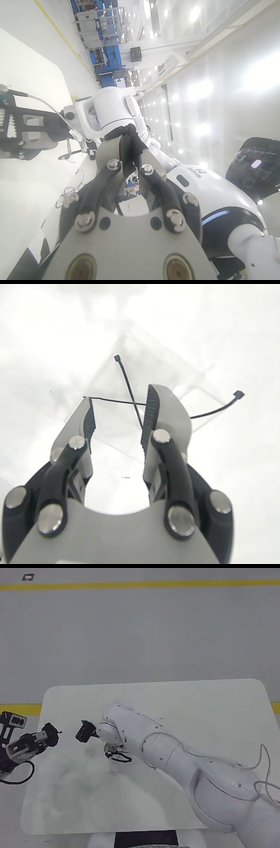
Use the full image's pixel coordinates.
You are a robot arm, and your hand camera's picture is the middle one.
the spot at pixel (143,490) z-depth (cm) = 29
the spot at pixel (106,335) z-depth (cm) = 13
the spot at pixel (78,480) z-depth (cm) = 8
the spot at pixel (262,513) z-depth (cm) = 31
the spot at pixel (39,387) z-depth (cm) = 17
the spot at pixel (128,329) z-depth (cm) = 13
